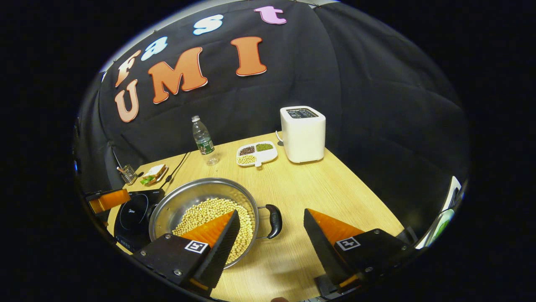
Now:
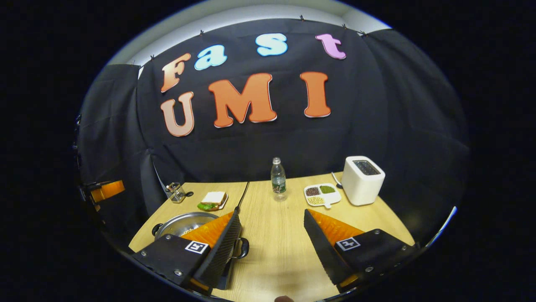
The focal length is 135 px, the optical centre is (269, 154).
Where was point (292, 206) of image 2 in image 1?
[221, 169]
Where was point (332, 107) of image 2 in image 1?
[268, 64]
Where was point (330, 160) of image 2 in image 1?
[272, 118]
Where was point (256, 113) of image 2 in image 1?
[187, 82]
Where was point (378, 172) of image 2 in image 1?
[317, 116]
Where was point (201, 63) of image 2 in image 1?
[146, 55]
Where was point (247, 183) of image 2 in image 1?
[188, 154]
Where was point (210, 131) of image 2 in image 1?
[152, 109]
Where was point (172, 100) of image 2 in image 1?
[122, 91]
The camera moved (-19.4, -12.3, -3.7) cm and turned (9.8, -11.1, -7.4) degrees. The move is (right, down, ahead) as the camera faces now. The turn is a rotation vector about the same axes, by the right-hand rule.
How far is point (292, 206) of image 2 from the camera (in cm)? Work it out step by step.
Same point in image 1: (221, 169)
Lens distortion: too large to triangulate
Estimated depth ≈ 52.3 cm
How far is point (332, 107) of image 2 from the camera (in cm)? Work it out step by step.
Same point in image 1: (268, 64)
Lens distortion: too large to triangulate
Estimated depth ≈ 66.1 cm
